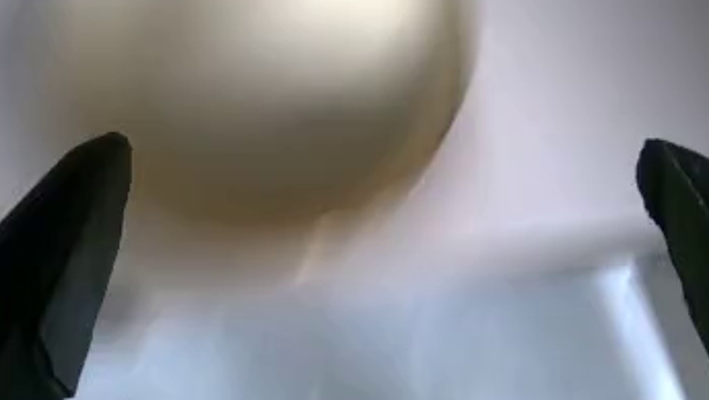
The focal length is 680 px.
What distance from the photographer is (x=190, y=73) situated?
0.249 metres

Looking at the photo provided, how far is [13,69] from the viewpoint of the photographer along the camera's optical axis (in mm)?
258

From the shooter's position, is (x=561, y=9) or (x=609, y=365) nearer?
(x=561, y=9)

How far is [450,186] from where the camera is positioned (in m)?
0.226

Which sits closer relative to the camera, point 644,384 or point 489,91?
point 489,91

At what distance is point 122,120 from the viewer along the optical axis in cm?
25.1

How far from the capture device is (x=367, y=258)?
23.0cm

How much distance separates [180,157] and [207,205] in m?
0.020

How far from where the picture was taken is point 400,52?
23.7cm

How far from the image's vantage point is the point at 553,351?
0.605 metres

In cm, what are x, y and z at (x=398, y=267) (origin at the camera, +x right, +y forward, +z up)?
(1.5, 22.6, -2.2)

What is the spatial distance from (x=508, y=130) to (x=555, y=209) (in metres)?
0.030

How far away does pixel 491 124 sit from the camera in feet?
0.743

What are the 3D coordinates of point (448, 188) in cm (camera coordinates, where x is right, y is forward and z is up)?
(3.1, 22.6, 0.4)

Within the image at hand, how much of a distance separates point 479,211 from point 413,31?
0.067 meters

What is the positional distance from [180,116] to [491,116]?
0.372 ft

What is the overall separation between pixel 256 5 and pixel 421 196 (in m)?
0.094

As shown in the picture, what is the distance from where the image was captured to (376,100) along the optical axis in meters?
0.240

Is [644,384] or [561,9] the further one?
[644,384]

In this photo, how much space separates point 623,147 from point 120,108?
179mm

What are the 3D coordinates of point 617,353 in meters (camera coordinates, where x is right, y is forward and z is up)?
(0.227, 0.593, -0.133)
